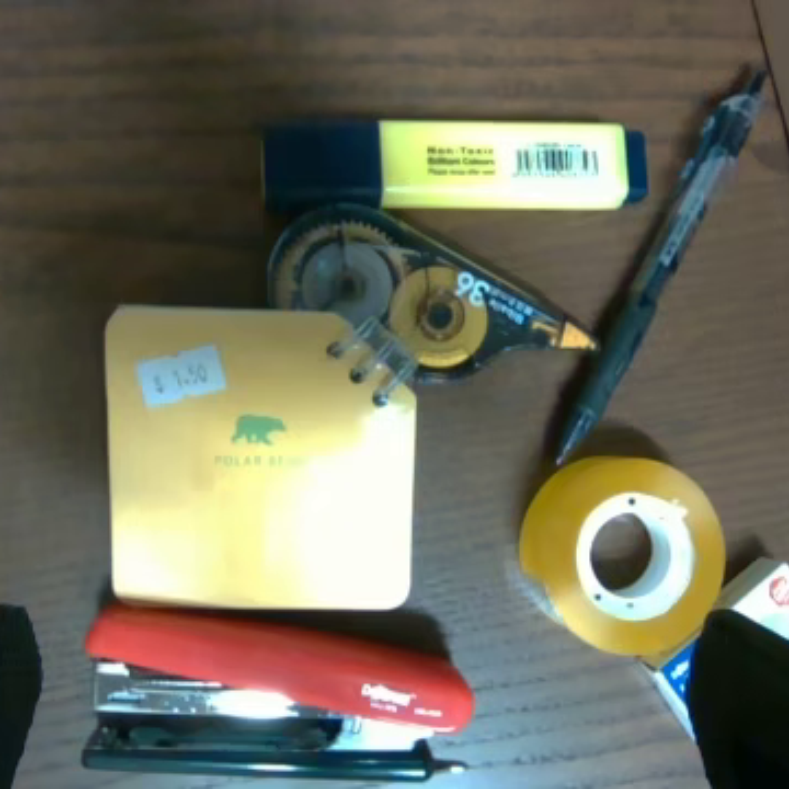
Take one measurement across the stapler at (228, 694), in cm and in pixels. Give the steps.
Actual size ≈ 9.9 cm
Edge pixels: (94, 686), (473, 710)
Apparent size = sqrt((473 - 94)^2 + (710 - 686)^2) = 380 px
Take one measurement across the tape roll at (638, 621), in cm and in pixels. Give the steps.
Actual size ≈ 5.4 cm
Edge pixels: (560, 617), (694, 483)
Apparent size = sqrt((694 - 560)^2 + (617 - 483)^2) = 190 px
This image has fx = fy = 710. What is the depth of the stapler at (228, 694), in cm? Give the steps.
Distance from the camera = focal length * actual size / apparent size = 710 * 9.9 / 380 = 18.5 cm
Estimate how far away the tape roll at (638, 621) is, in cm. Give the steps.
Distance from the camera = focal length * actual size / apparent size = 710 * 5.4 / 190 = 20.2 cm
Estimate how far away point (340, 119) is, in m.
0.215
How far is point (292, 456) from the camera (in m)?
0.185
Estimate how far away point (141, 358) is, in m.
0.179
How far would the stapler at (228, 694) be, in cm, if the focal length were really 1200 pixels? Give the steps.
Distance from the camera = focal length * actual size / apparent size = 1200 * 9.9 / 380 = 31.3 cm
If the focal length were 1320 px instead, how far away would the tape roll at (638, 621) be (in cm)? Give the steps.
Distance from the camera = focal length * actual size / apparent size = 1320 * 5.4 / 190 = 37.5 cm
